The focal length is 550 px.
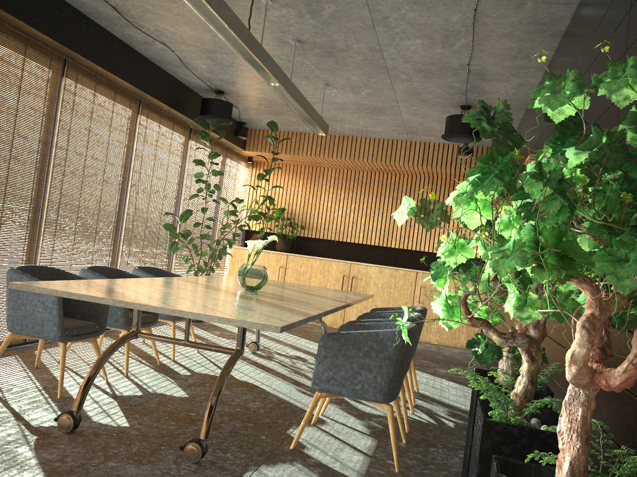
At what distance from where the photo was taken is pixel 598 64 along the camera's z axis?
128 inches

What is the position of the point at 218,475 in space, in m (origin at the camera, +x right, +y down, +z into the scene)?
(-0.58, 1.38, 3.22)

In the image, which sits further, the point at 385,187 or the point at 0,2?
the point at 385,187

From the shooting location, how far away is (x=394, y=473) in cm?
359

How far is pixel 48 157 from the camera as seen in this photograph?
19.0 feet

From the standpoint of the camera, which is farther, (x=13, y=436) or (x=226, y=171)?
(x=226, y=171)

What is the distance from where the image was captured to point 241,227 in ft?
29.1

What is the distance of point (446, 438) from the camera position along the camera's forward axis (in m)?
4.48

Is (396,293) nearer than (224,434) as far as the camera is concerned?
No

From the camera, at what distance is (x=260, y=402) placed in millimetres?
4825

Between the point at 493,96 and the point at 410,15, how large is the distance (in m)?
2.30

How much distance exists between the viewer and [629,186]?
4.26 feet

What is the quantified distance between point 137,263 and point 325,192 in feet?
14.8

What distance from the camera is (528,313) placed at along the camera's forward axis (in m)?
1.53

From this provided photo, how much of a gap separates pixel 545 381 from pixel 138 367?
4.21 m

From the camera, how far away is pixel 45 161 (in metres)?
5.73

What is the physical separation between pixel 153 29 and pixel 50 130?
4.99 ft

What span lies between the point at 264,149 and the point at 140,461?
24.7 feet

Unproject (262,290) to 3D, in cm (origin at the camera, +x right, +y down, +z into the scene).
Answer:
(-55, 50, 536)

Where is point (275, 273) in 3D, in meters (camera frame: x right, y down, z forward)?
(-0.82, 0.67, 10.57)

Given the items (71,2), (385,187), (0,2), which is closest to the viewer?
(0,2)

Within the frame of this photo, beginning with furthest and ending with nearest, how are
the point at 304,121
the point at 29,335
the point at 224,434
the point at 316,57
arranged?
the point at 304,121, the point at 316,57, the point at 29,335, the point at 224,434

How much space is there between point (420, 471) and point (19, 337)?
3319mm
